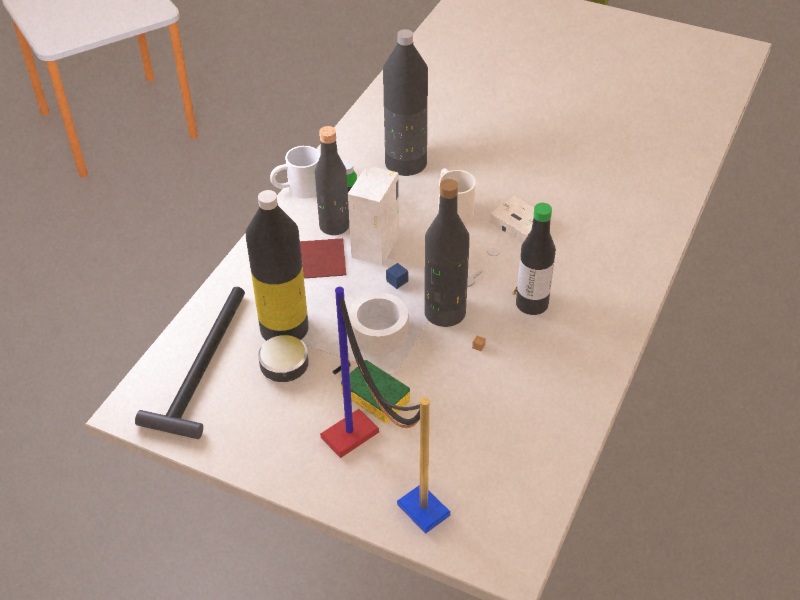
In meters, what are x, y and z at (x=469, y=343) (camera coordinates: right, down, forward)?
(0.123, 0.077, 1.910)

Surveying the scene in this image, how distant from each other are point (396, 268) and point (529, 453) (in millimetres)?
454

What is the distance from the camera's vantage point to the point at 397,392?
5.880 feet

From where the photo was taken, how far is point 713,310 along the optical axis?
117.92 inches

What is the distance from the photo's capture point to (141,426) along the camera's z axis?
5.838 feet

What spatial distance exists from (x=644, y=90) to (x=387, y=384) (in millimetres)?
1047

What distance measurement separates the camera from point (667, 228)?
211.2cm

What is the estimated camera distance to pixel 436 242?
180.1 centimetres

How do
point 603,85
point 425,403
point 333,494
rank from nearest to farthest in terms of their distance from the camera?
1. point 425,403
2. point 333,494
3. point 603,85

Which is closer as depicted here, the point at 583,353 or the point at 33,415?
the point at 583,353

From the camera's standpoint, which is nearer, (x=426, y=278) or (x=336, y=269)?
(x=426, y=278)

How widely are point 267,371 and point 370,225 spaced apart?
342mm

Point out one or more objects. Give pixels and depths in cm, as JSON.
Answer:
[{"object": "bottle", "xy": [536, 264], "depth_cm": 186.3}, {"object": "mug", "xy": [299, 172], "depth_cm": 213.5}]

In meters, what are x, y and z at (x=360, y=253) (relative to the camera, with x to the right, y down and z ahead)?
(-0.075, -0.088, 2.043)

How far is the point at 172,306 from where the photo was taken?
3025 mm

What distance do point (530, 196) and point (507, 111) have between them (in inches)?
11.32

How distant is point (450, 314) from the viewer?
75.36 inches

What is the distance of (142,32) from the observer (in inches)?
125.87
